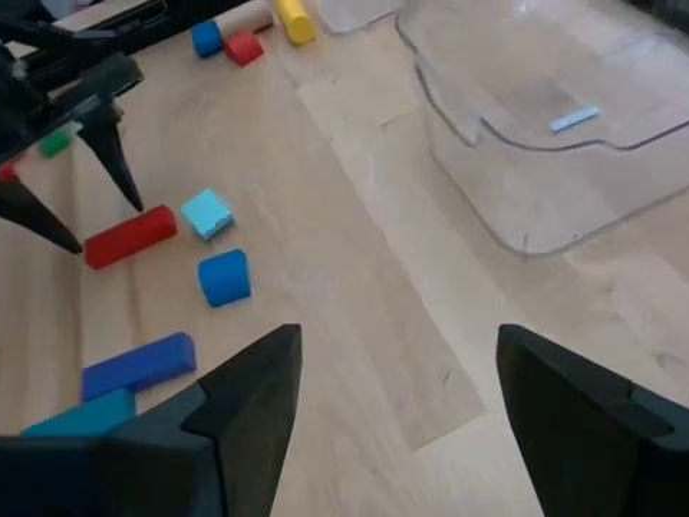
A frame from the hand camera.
Which direction along the image's vertical axis must the gripper shift to point at the blue block at [154, 364]?

Down

How far left or right of the fingertips is the red bar at [141, 231]?

18.8 cm left

What side-to-side motion aligns the claw with the blue block at [154, 364]?

14.6 cm left

Quick check: fingertips to the red bar at [141, 231], along the approach axis, how far?

26.7 cm

How far must the end effector move forward until its tips are level with the blue block at [154, 364]?

16.8 cm

